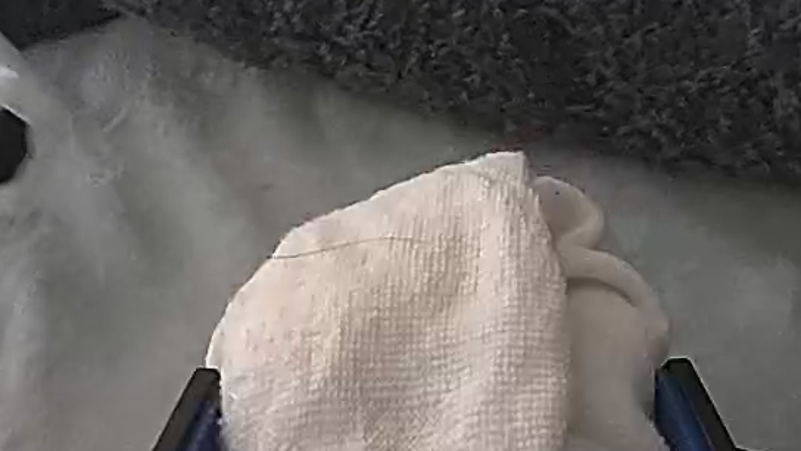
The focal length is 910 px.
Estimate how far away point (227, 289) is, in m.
0.21
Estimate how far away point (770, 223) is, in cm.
19.0
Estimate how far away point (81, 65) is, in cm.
29.7
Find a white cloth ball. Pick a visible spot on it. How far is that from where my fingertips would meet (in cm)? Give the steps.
Where the fingertips would meet: at (447, 393), depth ≈ 12.9 cm
White cloth ball: at (445, 450), depth ≈ 9.4 cm
Ahead = object depth − fingertip depth = 9.4 − 12.9 = -3.5 cm
Right of the fingertips ≈ -0.1 cm
Down from the fingertips ≈ -0.3 cm
Total distance = √(ahead² + right² + down²) = √((-3.5)² + (-0.1)² + (-0.3)²) = 3.5 cm
